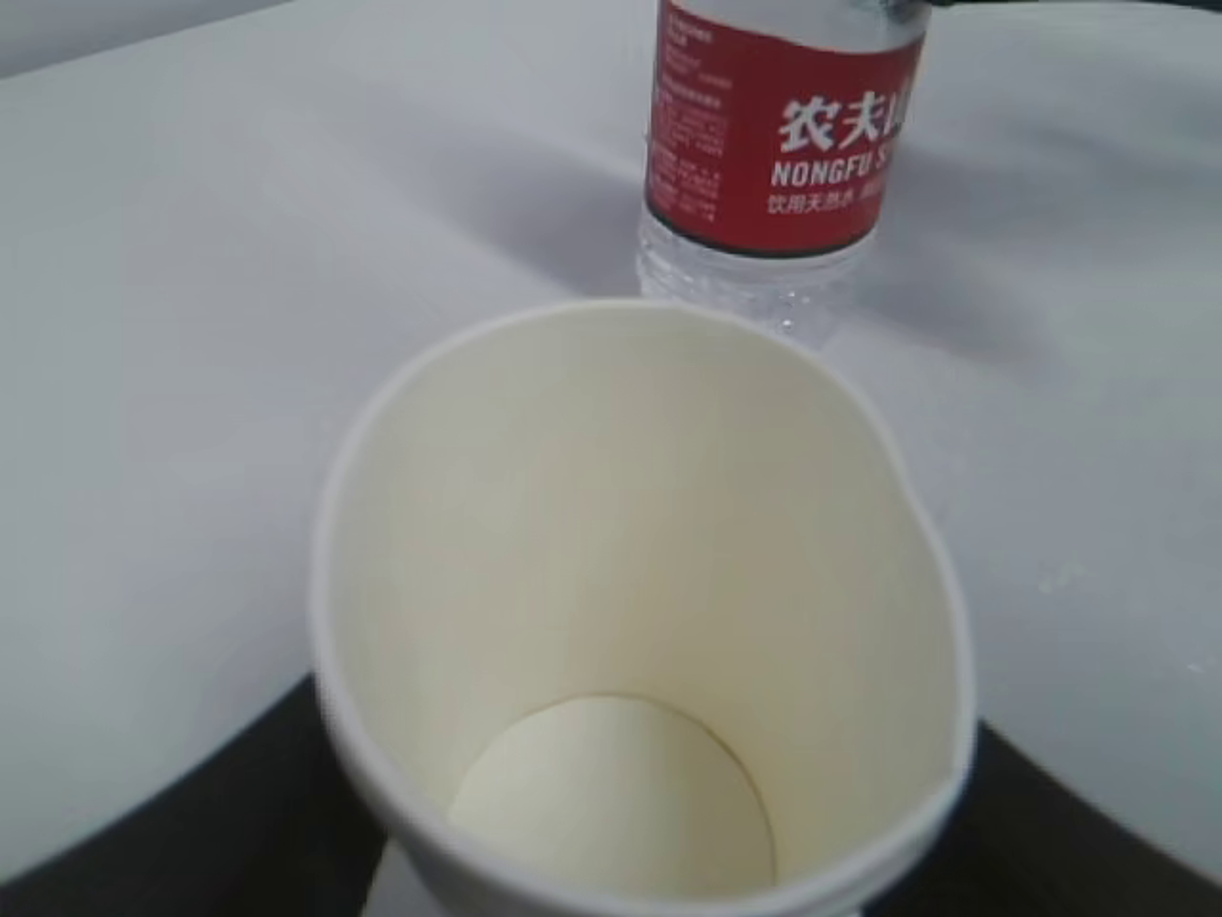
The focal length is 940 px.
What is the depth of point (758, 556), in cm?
12.9
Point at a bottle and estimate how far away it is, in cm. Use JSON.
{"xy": [778, 94], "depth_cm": 21.4}
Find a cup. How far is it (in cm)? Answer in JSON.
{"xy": [642, 654], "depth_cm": 15.2}
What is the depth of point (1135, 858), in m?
0.074
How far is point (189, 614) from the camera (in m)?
0.185
